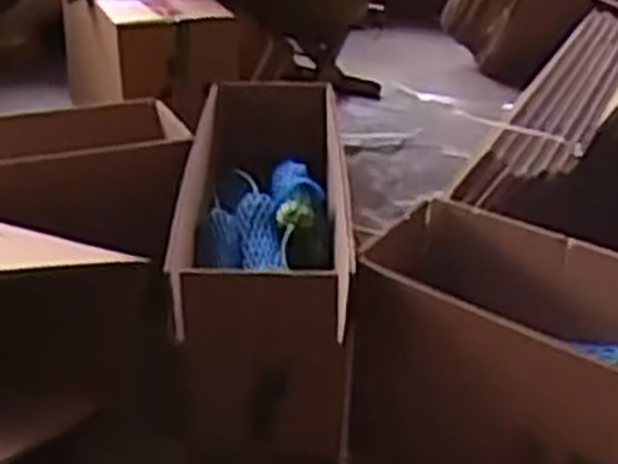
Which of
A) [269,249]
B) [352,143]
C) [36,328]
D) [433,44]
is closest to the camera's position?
[36,328]

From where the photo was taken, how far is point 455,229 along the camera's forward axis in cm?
96.2

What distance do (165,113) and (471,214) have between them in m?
0.404

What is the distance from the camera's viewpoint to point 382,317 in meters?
0.853

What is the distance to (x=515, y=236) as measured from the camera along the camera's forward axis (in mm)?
944

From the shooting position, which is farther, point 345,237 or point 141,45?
point 141,45

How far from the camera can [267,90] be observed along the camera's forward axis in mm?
1215

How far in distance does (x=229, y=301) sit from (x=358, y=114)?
866 millimetres

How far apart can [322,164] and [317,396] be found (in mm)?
380

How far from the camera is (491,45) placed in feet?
5.769

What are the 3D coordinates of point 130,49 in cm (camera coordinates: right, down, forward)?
(-24.1, -24.7, 132.6)

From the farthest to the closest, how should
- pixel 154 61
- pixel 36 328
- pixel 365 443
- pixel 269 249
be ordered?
pixel 154 61 → pixel 269 249 → pixel 365 443 → pixel 36 328

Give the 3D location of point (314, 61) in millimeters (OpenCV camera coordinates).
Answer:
(10, -302, 1748)

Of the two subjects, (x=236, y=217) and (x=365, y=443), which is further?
(x=236, y=217)

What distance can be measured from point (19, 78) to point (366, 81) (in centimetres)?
62.1

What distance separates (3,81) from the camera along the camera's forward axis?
1.738 m

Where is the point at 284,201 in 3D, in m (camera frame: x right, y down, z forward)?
(-0.028, -0.034, 1.094)

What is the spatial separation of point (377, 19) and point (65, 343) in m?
1.058

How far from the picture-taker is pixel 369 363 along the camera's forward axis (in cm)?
88.1

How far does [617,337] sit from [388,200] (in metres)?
0.559

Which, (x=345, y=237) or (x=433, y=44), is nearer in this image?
(x=345, y=237)

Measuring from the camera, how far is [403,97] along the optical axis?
5.826 ft

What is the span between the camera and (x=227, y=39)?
137.6 centimetres
